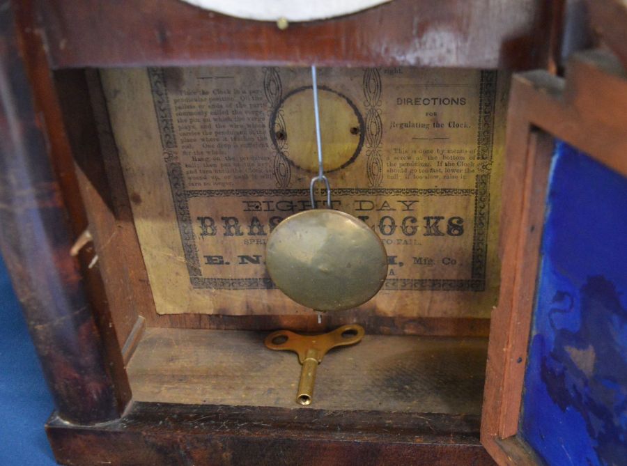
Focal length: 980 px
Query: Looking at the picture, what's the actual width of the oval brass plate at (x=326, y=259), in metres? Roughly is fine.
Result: 0.07
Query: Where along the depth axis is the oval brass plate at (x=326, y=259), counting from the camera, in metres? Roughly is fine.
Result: 0.52
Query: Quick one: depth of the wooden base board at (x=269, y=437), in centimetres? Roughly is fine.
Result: 53
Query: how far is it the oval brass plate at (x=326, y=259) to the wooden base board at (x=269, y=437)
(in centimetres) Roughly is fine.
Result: 10
